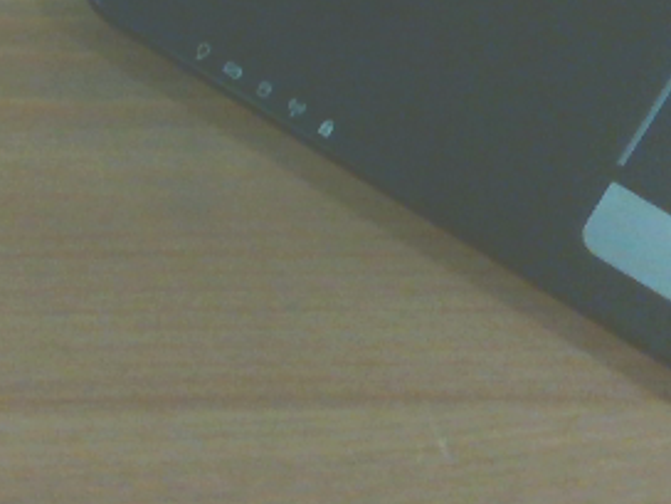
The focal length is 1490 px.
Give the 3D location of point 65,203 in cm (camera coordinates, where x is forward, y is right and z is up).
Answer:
(24.4, -4.4, 0.8)

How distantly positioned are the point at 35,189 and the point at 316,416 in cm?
5.9

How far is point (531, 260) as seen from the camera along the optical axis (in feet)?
0.796

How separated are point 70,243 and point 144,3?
0.041m

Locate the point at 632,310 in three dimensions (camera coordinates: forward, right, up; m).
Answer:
(0.243, 0.046, -0.009)

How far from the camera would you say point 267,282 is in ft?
0.805

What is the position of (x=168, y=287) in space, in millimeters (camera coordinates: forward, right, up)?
(244, -27, -6)

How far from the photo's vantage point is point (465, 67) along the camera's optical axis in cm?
24.3

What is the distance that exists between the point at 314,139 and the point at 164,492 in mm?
62

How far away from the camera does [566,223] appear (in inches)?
9.57

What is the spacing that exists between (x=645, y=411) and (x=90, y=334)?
0.293 ft

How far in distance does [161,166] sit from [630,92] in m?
0.076

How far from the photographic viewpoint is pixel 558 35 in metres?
0.244

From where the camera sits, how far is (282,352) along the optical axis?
245 mm

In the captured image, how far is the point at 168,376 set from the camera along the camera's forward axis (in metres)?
0.243

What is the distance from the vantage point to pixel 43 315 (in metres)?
0.242

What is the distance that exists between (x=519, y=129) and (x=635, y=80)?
2.0cm

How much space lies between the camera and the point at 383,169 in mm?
241
